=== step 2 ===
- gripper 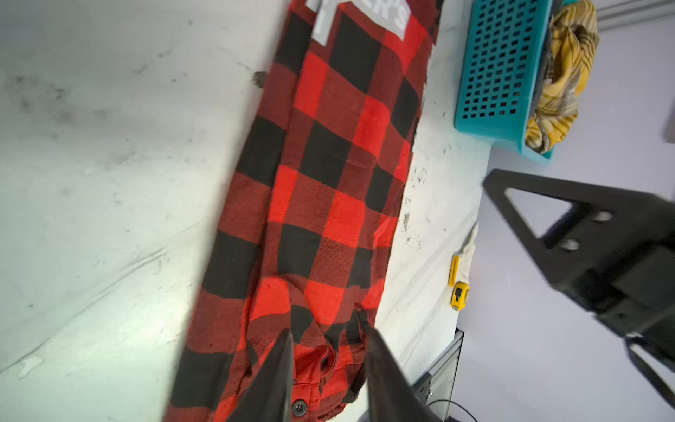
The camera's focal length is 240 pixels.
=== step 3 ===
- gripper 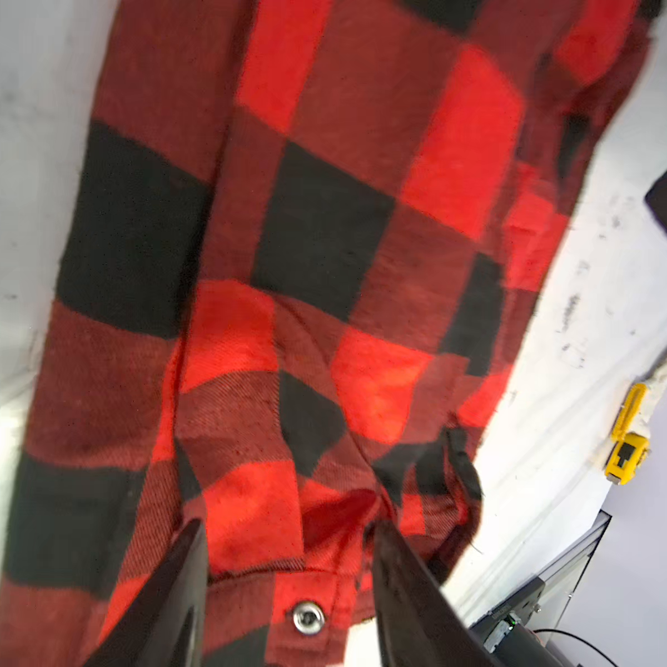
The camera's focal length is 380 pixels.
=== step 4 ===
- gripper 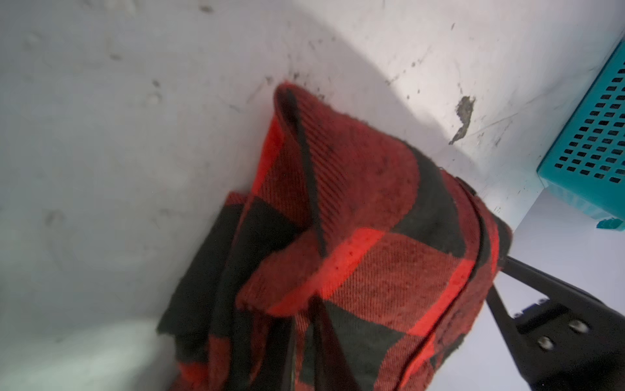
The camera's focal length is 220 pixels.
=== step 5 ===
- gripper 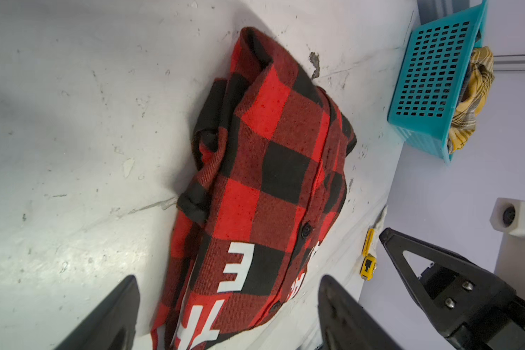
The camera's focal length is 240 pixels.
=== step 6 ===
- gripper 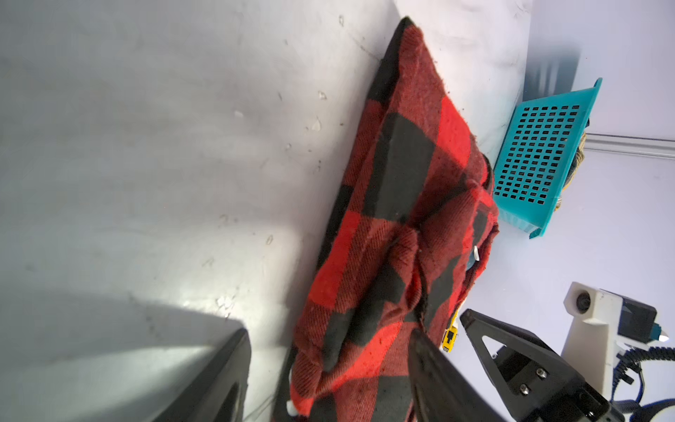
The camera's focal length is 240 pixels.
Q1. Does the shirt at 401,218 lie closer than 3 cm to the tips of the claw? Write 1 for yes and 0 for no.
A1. 0

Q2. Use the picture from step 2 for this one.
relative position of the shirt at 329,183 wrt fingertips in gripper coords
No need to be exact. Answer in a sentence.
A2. The end effector reaches the shirt at 329,183 with its fingertips after moving 0 cm left, 1 cm up and 13 cm forward.

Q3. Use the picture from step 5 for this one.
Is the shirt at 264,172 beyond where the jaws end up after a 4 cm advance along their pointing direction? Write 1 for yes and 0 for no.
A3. 1

